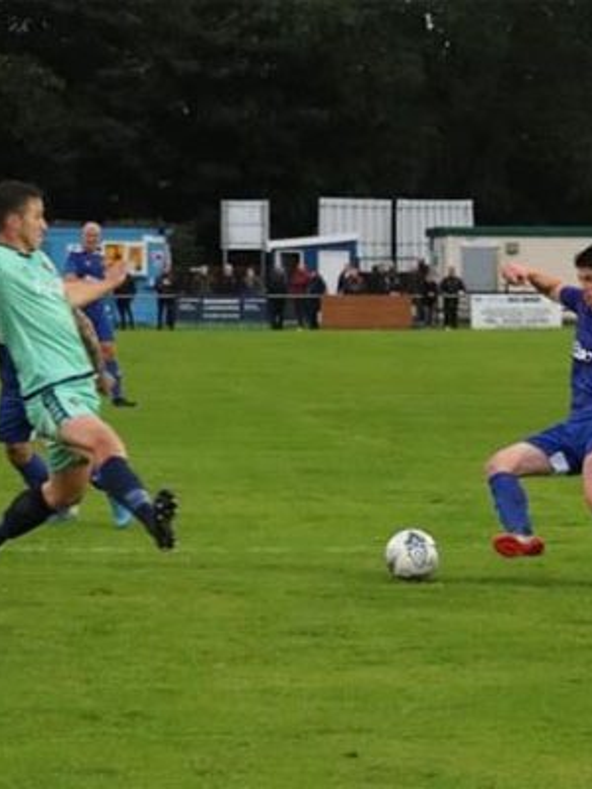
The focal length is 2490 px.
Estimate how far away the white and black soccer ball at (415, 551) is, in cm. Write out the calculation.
Opposite edges: (383, 554), (439, 554)
True size ≈ 30.9 cm
Size in pixels = 439 − 383 = 56 px
Depth = focal length × true size / size in pixels = 2490 × 30.9 / 56 = 1373.9 cm
